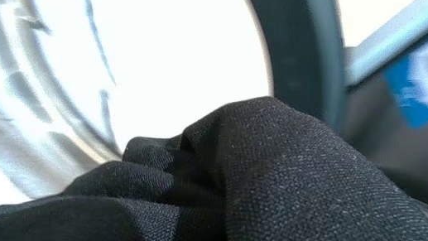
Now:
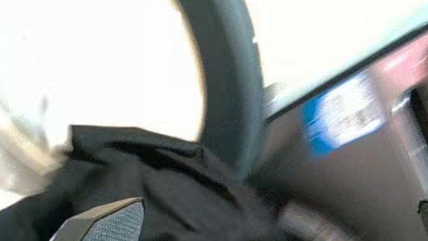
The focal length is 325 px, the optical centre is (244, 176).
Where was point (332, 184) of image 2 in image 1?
out of view
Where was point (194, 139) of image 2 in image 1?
hidden
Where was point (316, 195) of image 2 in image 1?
[417, 171]
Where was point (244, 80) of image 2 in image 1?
[324, 42]
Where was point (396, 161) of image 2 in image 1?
out of view
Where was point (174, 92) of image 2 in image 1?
[243, 68]
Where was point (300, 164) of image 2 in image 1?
[393, 136]
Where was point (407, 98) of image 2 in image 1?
out of view
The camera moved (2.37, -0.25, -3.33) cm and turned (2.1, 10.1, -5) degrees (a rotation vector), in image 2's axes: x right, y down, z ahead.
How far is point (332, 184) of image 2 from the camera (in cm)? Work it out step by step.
Match in image 1: out of view, so can't triangulate
Depth ≈ 32.0 cm
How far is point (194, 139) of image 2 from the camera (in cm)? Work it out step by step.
Match in image 1: hidden, so can't triangulate
Depth ≈ 32.2 cm
